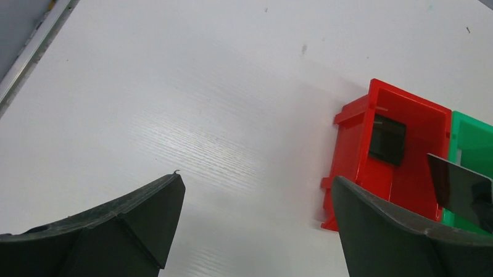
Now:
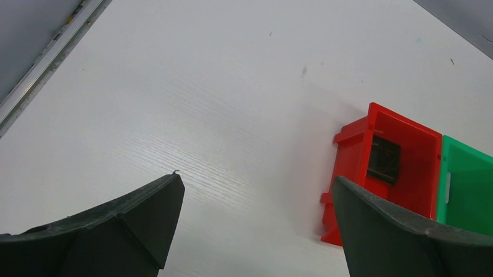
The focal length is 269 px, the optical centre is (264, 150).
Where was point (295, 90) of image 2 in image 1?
[293, 70]
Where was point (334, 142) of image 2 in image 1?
[335, 123]
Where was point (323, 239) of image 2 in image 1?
[323, 225]
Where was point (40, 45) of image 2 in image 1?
[21, 36]
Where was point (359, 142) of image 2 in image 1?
[360, 122]
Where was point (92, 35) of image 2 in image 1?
[74, 22]
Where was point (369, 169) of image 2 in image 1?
[372, 151]
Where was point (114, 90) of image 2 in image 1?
[101, 80]
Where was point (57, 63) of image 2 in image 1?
[40, 55]
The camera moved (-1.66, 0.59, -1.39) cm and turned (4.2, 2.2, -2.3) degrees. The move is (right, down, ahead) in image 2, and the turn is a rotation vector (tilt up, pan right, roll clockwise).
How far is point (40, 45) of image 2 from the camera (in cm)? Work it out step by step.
Same point in image 1: (21, 36)
Lens distortion: small
Without the rotation = (21, 36) rotated by (-4.2, -2.2, 2.3) degrees = (14, 45)
Shift in x = 14 - 40 = -26 px
Pixels from centre = 14 - 264 = -250 px
Depth = (focal length · move right - pixels from centre · move ahead) / shift = (269 · (-1.66) - (-250) · (-1.39)) / (-26) = (-446.54 - 347.5) / (-26) = -794.04 / (-26) = 30.5 cm
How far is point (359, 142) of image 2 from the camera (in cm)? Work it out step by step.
Same point in image 1: (360, 122)
Lens distortion: small
Without the rotation = (360, 122) rotated by (-4.2, -2.2, 2.3) degrees = (349, 146)
Shift in x = 349 - 359 = -10 px
Pixels from centre = 349 - 264 = 85 px
Depth = (focal length · move right - pixels from centre · move ahead) / shift = (269 · (-1.66) - 85 · (-1.39)) / (-10) = (-446.54 - (-118.15)) / (-10) = -328.39 / (-10) = 32.8 cm
